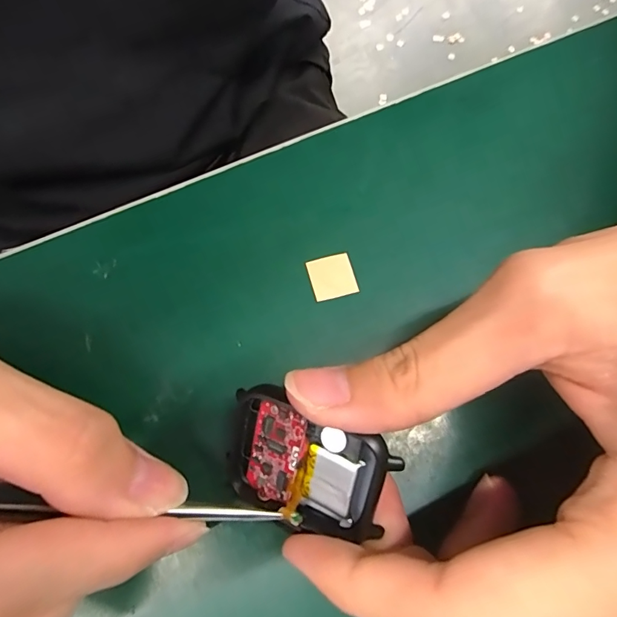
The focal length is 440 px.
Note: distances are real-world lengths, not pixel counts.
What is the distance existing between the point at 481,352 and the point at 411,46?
123.4cm

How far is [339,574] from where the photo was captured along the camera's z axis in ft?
0.34

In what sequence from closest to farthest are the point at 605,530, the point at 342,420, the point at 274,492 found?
the point at 605,530
the point at 342,420
the point at 274,492

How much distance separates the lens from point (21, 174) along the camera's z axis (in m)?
0.31

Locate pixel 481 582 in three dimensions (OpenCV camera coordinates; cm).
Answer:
(3.3, 5.2, 8.3)

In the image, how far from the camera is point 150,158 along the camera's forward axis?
1.093 feet

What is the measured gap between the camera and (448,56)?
1115 mm

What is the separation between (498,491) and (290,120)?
309 millimetres

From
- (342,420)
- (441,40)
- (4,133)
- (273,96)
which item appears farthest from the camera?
(441,40)

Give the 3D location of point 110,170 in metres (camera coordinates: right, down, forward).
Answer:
(-0.147, -0.103, 0.329)

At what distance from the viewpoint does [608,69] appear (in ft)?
0.61

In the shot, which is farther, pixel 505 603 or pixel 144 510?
pixel 144 510

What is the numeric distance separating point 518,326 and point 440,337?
0.02 m

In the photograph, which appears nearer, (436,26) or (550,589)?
(550,589)

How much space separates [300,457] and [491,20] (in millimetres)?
1409

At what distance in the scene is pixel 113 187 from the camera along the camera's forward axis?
0.34m

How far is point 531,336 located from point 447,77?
3.845 feet

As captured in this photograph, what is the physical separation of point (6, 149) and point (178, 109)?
11.7cm

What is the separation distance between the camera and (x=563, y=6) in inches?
46.85

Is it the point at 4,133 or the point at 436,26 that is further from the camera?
the point at 436,26

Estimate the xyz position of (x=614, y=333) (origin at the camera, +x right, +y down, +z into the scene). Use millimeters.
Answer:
(65, 5, 94)

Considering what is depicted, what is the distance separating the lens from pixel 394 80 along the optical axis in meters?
1.10

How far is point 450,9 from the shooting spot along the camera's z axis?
1.18 m
